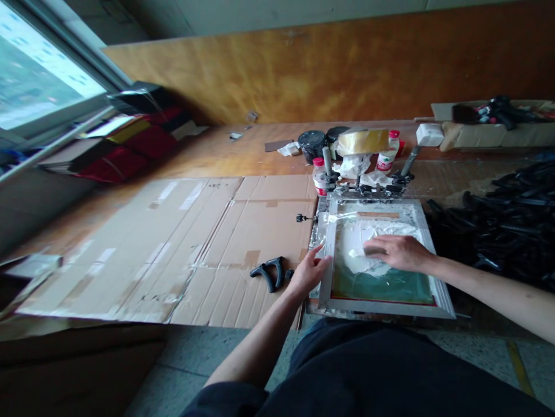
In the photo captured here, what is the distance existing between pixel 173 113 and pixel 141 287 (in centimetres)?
130.9

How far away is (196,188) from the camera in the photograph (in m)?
0.979

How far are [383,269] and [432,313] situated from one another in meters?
0.128

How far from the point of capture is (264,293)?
52.3 centimetres

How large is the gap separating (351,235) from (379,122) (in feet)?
3.500

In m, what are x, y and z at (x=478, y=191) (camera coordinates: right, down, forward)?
(0.747, -0.088, 0.505)

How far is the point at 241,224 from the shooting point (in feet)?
2.389

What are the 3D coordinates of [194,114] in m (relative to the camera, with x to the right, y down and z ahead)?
(-0.527, -0.843, 1.415)

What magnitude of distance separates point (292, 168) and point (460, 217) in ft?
2.369

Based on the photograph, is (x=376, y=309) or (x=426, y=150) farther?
(x=426, y=150)

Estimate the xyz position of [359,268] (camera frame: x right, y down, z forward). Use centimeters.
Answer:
(18.6, 18.4, 38.2)

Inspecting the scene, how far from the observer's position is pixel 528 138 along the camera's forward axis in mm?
449

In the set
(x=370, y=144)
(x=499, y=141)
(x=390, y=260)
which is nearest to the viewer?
(x=390, y=260)

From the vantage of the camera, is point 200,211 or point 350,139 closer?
point 350,139

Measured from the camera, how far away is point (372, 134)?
0.306 metres

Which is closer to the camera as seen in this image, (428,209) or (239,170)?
(428,209)

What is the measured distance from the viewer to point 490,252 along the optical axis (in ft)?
1.052

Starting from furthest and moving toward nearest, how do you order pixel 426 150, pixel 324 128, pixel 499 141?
pixel 324 128 → pixel 426 150 → pixel 499 141

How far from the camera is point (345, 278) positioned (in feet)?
1.244

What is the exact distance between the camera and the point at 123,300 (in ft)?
2.214

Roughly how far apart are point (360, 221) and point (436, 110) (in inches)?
29.97

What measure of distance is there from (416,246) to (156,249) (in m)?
0.833

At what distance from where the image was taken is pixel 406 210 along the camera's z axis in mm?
435
